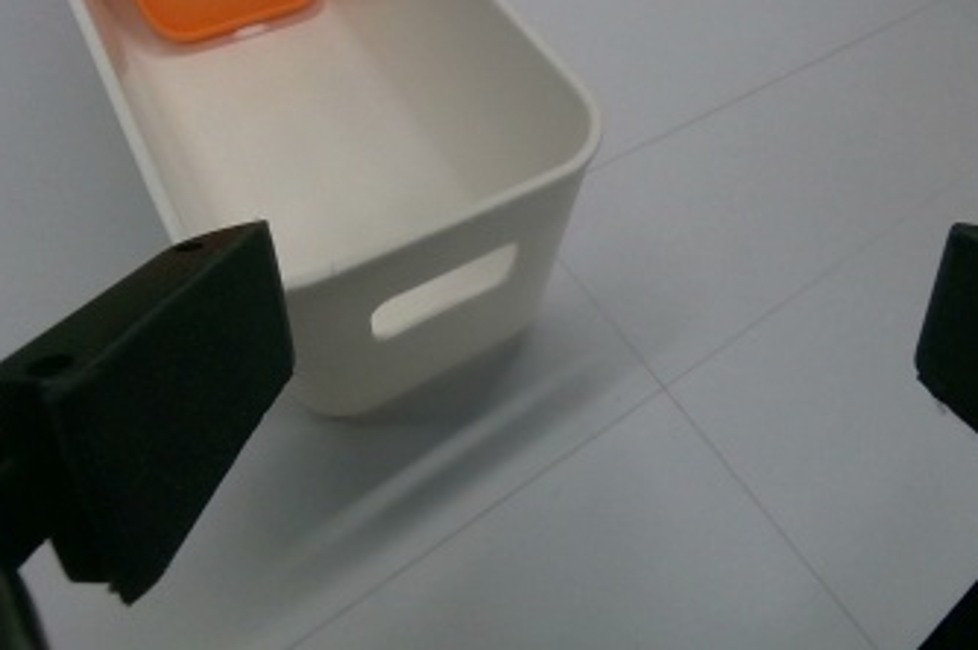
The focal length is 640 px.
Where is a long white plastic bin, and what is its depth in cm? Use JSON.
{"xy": [379, 124], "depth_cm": 26.5}
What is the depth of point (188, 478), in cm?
6.9
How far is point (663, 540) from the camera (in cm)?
19.9
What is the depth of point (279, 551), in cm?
18.3
